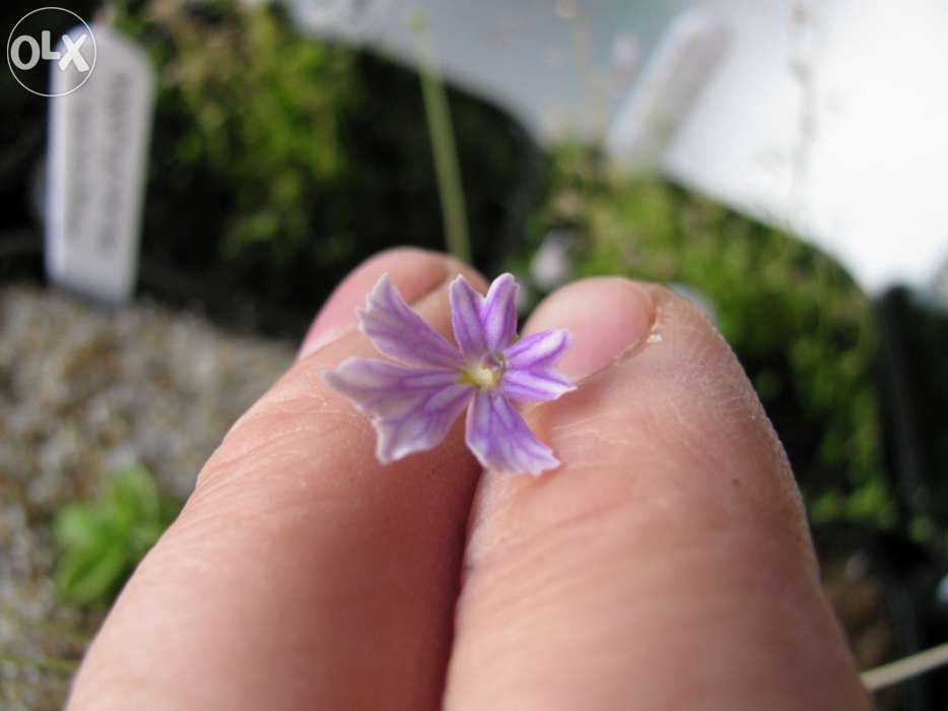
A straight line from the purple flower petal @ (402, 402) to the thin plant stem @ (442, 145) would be 8.6 cm long.
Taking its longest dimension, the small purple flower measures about 1.4 cm.
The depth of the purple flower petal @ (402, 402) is 8.3 cm.
